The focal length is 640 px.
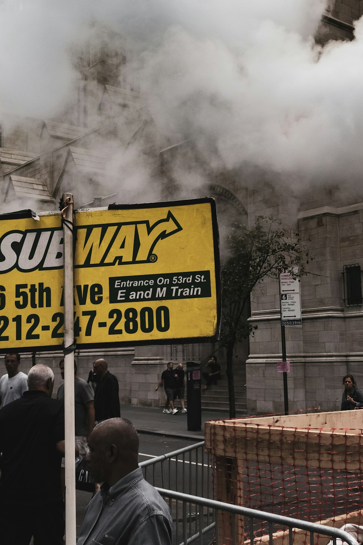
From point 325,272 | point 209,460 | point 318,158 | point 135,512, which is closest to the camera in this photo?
point 135,512

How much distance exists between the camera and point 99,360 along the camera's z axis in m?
8.22

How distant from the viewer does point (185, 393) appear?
21.4 meters

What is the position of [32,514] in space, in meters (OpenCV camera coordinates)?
(-0.94, 1.52, 4.11)

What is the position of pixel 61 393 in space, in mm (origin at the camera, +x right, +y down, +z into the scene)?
(-1260, 1265, 6800)

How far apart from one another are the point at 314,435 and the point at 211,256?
101 inches

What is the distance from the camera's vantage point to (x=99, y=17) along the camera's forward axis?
55.1 feet

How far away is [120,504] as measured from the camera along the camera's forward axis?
2266 millimetres

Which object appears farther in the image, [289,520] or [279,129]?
[279,129]

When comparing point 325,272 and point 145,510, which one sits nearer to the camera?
point 145,510

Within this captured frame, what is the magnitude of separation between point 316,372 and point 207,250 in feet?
49.9

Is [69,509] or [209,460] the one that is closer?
[69,509]

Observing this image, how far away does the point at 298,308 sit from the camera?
530 inches

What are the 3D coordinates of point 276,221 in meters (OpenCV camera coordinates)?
(2.63, -1.43, 17.62)

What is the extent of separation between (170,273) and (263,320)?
15.9 m

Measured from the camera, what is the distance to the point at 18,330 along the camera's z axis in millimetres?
2506

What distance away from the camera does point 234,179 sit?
766 inches

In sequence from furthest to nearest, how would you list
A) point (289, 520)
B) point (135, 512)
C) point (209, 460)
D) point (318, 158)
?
point (318, 158), point (209, 460), point (289, 520), point (135, 512)

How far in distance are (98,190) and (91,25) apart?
955 centimetres

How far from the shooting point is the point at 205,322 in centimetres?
242

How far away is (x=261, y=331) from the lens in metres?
18.2

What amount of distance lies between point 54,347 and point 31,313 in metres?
0.17

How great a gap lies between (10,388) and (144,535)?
536cm
